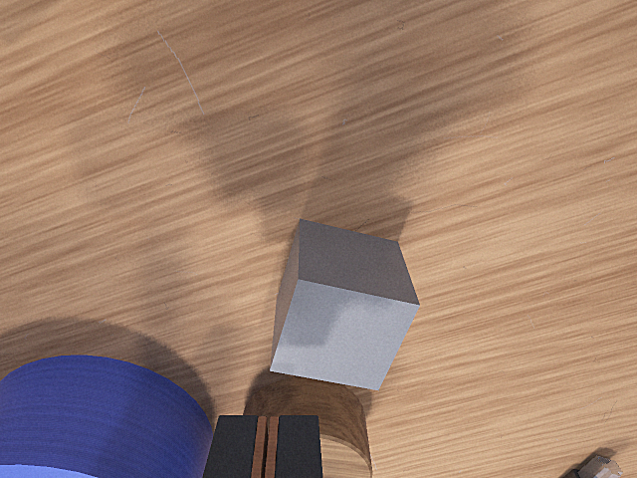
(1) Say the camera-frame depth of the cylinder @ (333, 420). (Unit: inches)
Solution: 6.9
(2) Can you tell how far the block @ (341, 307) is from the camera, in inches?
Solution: 5.1
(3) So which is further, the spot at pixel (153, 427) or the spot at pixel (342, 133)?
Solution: spot at pixel (153, 427)
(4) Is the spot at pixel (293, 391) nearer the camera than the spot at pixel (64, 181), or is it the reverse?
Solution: spot at pixel (64, 181)
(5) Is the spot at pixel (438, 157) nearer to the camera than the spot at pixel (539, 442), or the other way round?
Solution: spot at pixel (438, 157)
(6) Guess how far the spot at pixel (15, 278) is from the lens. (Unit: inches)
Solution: 6.5
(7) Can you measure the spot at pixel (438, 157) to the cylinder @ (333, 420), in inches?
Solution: 4.2
